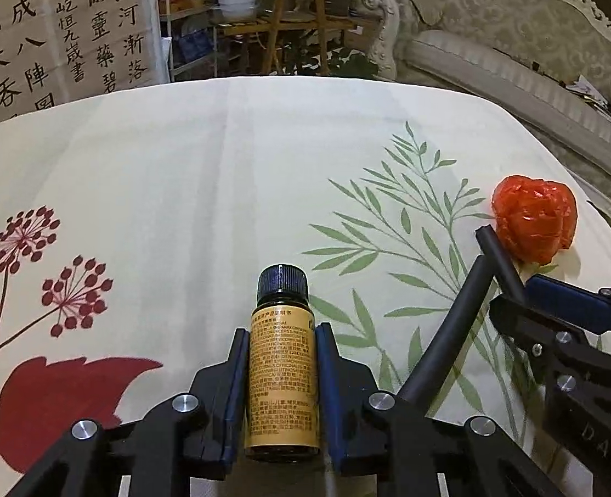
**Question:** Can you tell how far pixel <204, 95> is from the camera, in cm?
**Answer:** It's about 26.3 centimetres away.

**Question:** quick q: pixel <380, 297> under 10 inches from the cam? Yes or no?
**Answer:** Yes.

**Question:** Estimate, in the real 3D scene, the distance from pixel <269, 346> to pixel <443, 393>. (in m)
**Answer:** Best guess: 0.075 metres.

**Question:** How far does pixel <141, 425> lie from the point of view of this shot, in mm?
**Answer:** It's about 63 millimetres away.

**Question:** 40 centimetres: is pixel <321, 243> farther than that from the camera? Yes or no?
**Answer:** No.

